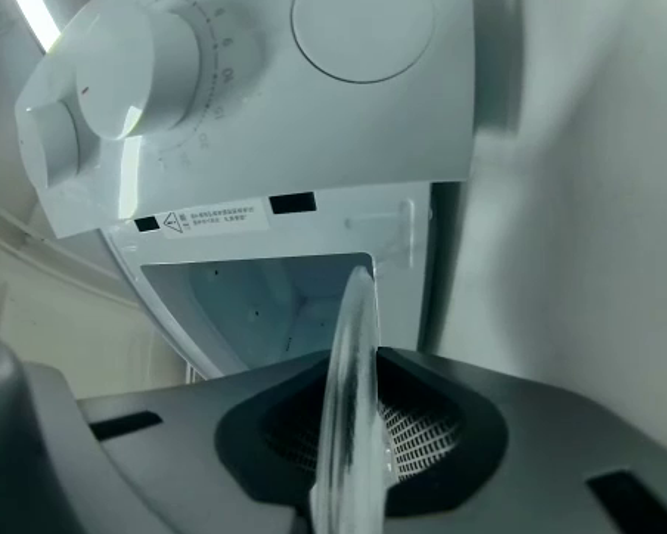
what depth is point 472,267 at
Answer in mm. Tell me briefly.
It's roughly 97 mm from the lens.
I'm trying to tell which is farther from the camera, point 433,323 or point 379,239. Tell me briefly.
It's point 433,323.
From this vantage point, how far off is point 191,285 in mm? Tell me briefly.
I'd say 206 mm.
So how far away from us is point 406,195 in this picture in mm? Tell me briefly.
Looks like 93 mm.
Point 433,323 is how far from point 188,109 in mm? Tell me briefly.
About 194 mm, straight-line.
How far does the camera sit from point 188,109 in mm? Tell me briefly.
It's roughly 51 mm from the lens.
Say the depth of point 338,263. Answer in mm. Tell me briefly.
Maybe 444 mm.
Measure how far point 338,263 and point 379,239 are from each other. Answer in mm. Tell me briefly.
Best guess: 336 mm.
